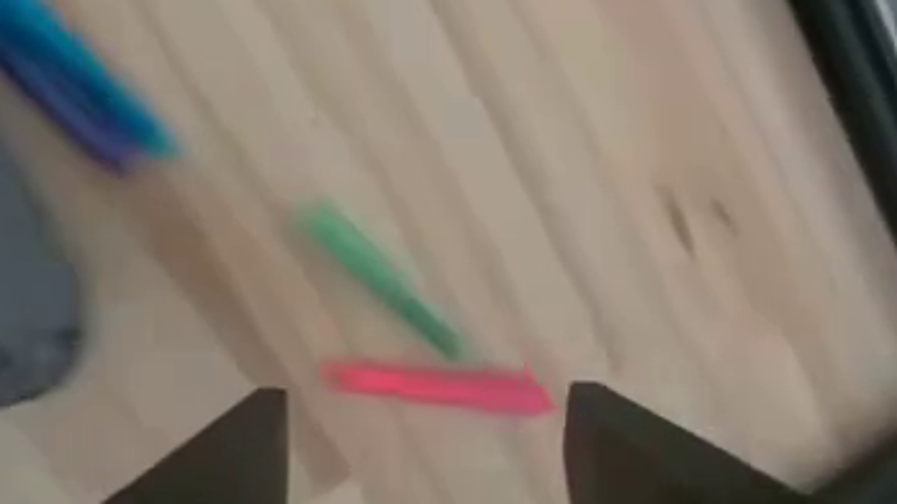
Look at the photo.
### In a mirrored, selfie-style preview of this shot, which way from the green marker @ 322,222 is the blue marker @ 3,1: right or left?
right

### To tow the blue marker @ 3,1 toward the nearer side edge of the picture, do you pull it left?
yes

### To crop this photo so the pink marker @ 481,389 is cut out but the green marker @ 322,222 stays in, which side should be trimmed: left or right?
right

